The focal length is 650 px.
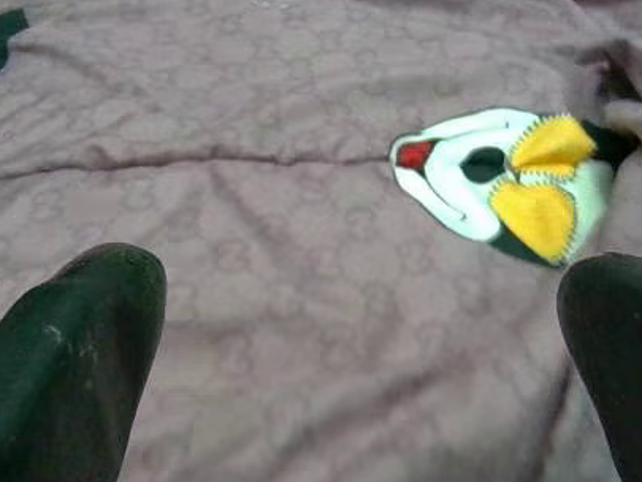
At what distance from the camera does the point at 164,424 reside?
180 millimetres

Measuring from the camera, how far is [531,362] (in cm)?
16.9

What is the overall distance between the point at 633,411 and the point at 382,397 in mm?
109

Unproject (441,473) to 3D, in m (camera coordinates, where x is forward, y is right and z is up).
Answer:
(0.157, 0.029, -0.057)

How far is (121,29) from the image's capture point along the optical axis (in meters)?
0.33

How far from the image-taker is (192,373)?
0.642 ft

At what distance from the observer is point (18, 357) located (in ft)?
0.21

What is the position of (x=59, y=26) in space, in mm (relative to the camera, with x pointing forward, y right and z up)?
(330, -134, 110)

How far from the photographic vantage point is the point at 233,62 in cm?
31.2

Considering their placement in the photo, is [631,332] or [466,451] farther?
[466,451]

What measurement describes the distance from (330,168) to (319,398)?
10.9 centimetres

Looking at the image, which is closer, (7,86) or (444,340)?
(444,340)

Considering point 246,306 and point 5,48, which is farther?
point 5,48

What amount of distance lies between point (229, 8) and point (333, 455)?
0.846 ft

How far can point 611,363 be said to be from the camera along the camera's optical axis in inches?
3.46

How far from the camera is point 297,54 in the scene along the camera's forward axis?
1.048 ft

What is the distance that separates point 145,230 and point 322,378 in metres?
0.09
